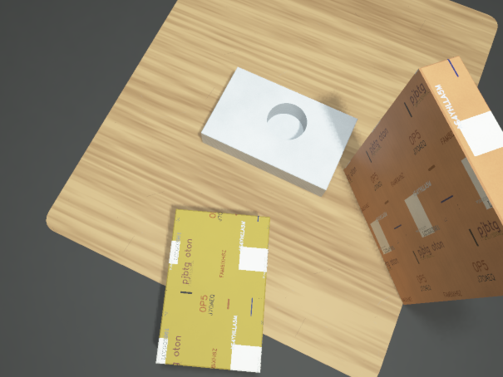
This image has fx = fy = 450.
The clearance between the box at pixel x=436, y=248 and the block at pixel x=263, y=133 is 0.8 cm.
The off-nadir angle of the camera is 16°.
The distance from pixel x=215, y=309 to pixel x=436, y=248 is 15.5 cm.
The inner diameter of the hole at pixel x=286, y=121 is 3.5 cm.
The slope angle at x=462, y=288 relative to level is 90°.
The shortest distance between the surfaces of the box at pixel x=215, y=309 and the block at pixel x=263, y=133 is 4.6 cm.
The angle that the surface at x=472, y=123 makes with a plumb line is 90°.
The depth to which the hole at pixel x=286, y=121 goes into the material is 2.2 cm.
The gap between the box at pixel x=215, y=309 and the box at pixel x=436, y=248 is 8.3 cm.
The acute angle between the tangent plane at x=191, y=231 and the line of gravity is 90°.
